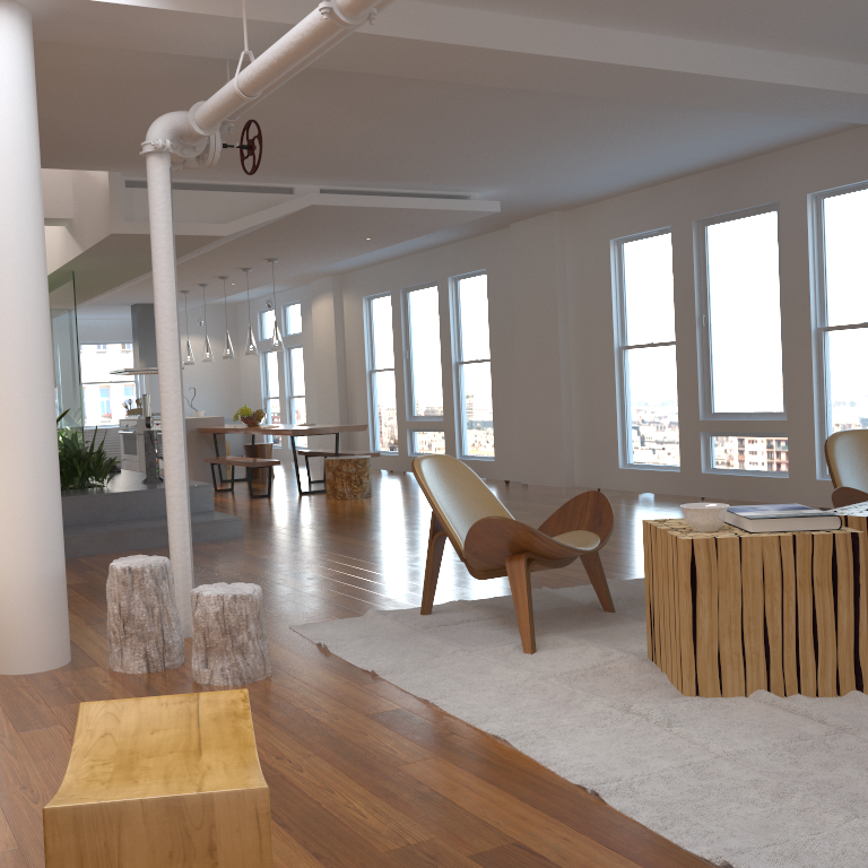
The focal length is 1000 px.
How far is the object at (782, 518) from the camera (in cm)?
334.4
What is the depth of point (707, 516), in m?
3.280
